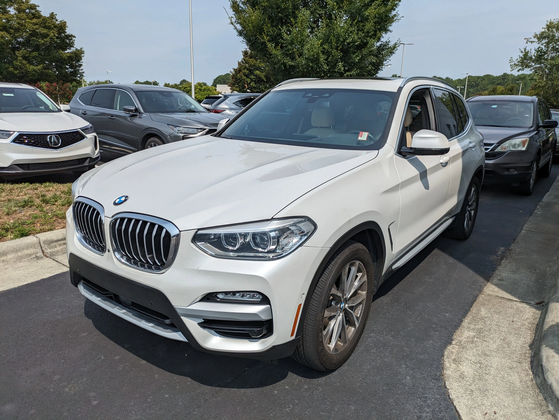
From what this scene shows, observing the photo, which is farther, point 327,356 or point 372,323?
point 372,323

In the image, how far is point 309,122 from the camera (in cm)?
374

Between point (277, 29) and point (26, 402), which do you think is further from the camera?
point (277, 29)

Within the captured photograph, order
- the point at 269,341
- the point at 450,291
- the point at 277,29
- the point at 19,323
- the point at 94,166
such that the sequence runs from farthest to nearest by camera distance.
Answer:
the point at 277,29 → the point at 94,166 → the point at 450,291 → the point at 19,323 → the point at 269,341

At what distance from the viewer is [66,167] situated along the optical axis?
6.89 meters

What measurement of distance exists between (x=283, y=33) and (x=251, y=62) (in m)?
20.8

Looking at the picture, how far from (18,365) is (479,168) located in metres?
4.83

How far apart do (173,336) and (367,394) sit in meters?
1.17

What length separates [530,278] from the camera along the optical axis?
4.25 metres

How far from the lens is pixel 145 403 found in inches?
97.0

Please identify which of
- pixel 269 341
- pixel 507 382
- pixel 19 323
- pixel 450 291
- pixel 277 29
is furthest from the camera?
pixel 277 29

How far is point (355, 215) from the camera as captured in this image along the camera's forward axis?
2.54m

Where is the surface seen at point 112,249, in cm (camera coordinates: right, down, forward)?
(-93, 22, 247)

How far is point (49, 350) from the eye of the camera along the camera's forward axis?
9.62 ft

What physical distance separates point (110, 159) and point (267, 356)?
27.7ft

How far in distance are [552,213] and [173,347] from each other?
619cm

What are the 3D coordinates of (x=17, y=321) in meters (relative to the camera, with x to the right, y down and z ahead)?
(-1.95, 0.83, 3.27)

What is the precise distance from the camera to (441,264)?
4.55 m

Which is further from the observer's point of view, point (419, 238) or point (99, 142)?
point (99, 142)

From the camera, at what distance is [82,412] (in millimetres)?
2381

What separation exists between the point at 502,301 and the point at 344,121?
2036 millimetres

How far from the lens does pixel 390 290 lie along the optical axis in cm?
392

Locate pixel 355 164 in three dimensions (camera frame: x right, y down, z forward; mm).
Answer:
(487, -290, 2824)
